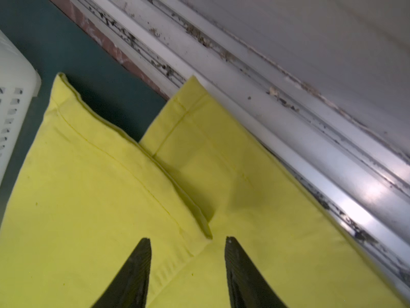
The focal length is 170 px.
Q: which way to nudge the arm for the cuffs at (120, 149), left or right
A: left
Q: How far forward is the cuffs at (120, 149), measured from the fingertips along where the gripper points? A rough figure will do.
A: 6 cm
